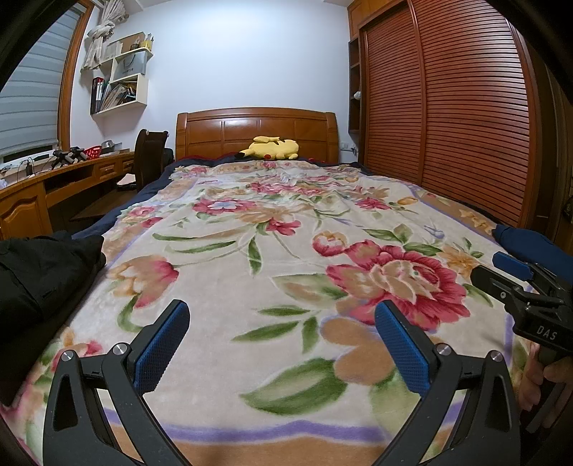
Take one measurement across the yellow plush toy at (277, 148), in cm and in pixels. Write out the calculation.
True size ~ 37.9 cm
Endpoints: (248, 146), (299, 150)
Size in pixels = sqrt((299 - 248)**2 + (150 - 146)**2) = 51 px
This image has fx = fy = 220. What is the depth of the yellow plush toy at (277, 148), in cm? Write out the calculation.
Depth = focal length * true size / size in pixels = 220 * 37.9 / 51 = 163.5 cm
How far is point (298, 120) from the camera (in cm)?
169.2
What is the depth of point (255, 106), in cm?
164.6
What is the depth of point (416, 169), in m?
1.072
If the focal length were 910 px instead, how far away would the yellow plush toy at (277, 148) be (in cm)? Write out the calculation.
Depth = focal length * true size / size in pixels = 910 * 37.9 / 51 = 676.3 cm
